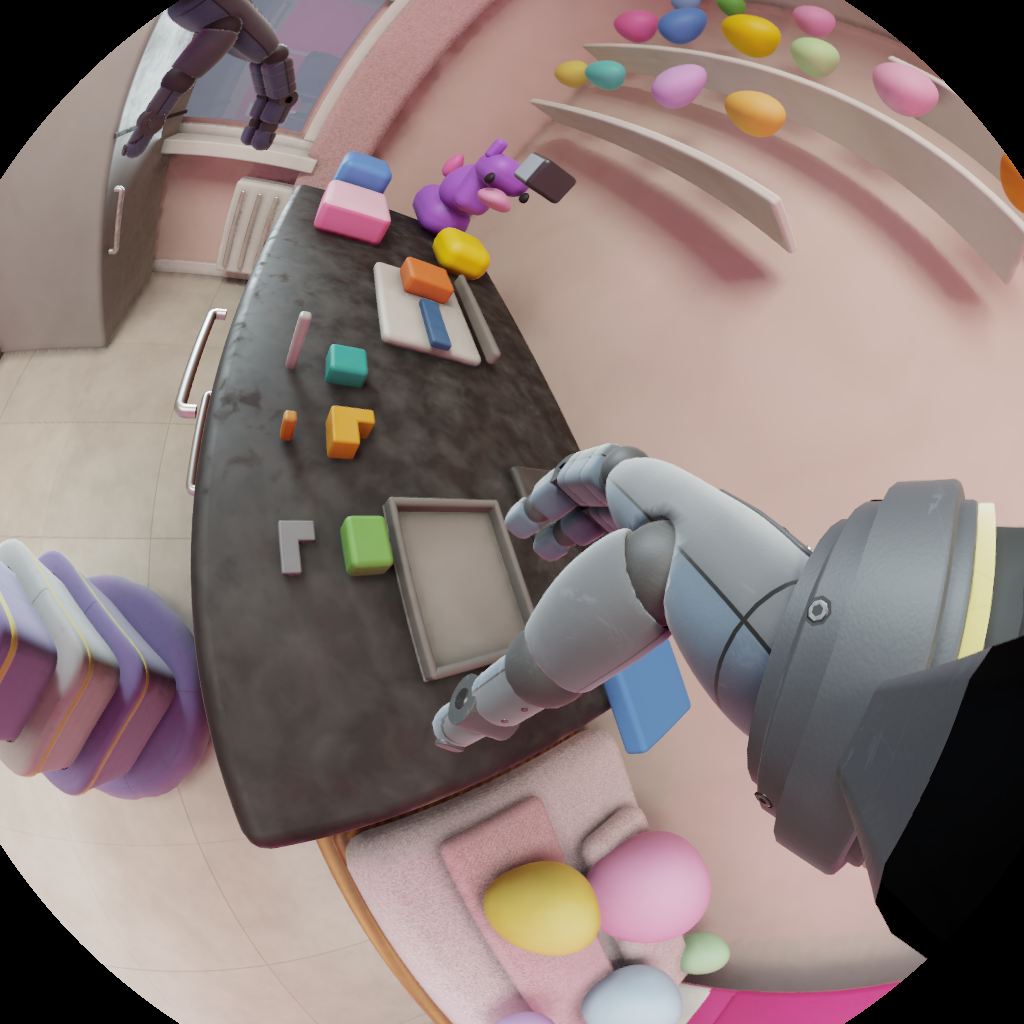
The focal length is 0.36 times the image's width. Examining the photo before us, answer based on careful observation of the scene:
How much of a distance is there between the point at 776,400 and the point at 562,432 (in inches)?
19.72

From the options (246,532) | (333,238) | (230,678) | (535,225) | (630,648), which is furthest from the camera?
(535,225)

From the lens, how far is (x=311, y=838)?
0.173 meters

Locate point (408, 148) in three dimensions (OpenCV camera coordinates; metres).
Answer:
(-0.495, -1.739, 1.093)

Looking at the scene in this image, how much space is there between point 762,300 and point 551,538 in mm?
896

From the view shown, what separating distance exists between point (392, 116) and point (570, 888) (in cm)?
232.7

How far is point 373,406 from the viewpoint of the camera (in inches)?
16.48

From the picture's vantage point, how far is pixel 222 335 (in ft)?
3.829

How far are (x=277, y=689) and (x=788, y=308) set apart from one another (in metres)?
1.078

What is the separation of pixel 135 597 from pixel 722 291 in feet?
5.323

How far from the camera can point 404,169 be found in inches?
47.11

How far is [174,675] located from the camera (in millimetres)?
523

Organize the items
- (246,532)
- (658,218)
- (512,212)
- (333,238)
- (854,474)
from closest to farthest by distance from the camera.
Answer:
1. (246,532)
2. (854,474)
3. (333,238)
4. (658,218)
5. (512,212)

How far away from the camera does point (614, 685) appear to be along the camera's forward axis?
40.6 cm

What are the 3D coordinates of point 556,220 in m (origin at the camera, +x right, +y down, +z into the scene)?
(0.174, -1.138, 1.115)

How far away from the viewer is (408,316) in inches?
20.46

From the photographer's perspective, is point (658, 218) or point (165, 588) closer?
point (165, 588)

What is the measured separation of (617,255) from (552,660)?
4.073 ft

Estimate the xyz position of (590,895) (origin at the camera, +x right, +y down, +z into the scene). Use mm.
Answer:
(119, 582, 330)

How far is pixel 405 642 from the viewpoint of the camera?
1.013ft

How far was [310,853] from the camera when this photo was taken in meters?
0.593

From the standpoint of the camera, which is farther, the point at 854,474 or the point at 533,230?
the point at 533,230

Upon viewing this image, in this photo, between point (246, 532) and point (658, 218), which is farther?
point (658, 218)
